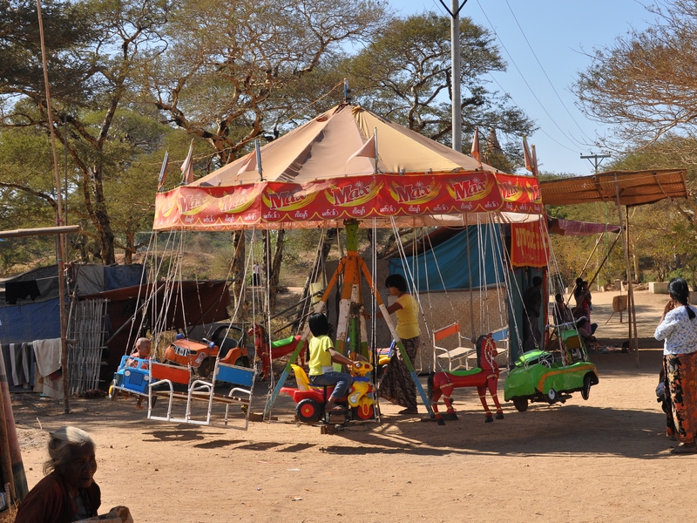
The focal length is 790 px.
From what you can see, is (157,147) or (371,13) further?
(157,147)

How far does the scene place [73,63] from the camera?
1846 cm

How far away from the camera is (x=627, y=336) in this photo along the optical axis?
2006cm

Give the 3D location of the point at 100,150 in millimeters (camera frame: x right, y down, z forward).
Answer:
(-6521, -2923, 20746)

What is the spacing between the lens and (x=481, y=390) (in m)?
8.94

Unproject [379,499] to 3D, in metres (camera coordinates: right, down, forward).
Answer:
(0.24, 1.84, 6.06)

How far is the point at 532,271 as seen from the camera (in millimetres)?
16115

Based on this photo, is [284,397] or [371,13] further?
[371,13]

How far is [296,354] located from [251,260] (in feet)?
4.04

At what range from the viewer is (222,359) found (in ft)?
37.5

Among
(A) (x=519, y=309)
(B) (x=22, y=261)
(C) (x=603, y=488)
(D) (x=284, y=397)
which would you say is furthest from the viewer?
(B) (x=22, y=261)

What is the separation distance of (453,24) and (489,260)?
4292 mm

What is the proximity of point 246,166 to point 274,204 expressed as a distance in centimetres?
91

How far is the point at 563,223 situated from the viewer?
16871 mm

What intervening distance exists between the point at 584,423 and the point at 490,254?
584cm

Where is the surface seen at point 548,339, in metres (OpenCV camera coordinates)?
(3.37, 1.31, 13.18)

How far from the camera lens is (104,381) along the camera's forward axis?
506 inches

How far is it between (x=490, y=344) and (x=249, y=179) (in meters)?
3.38

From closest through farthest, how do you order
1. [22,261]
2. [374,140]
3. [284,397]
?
[374,140] < [284,397] < [22,261]

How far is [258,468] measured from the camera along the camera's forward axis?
7318 millimetres

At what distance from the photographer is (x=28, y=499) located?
3.45 metres

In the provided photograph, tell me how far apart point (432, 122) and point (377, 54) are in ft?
8.92

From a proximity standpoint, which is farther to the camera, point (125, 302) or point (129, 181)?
point (129, 181)
